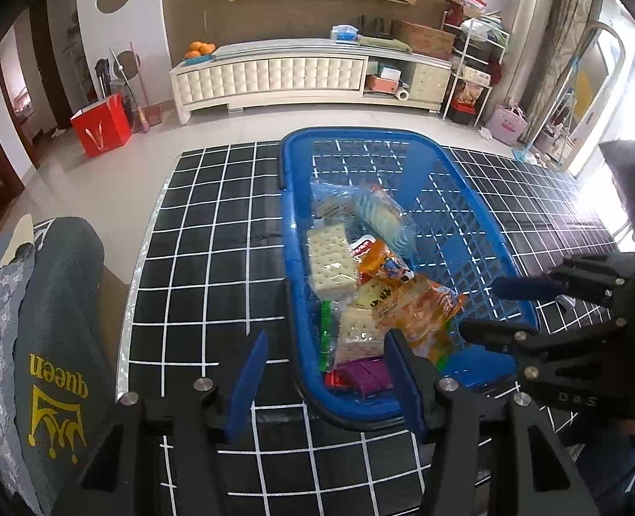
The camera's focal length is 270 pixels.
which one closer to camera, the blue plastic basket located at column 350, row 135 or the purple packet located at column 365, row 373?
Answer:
The purple packet.
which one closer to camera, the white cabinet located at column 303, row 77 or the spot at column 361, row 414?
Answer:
The spot at column 361, row 414.
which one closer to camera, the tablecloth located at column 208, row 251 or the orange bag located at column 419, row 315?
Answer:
The orange bag.
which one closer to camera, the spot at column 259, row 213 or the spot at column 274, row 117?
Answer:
The spot at column 259, row 213.
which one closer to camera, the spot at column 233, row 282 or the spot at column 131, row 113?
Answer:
The spot at column 233, row 282.
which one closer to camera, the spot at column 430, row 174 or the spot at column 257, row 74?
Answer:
The spot at column 430, row 174.
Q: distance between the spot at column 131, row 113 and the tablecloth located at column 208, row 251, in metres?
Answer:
1.83 m.
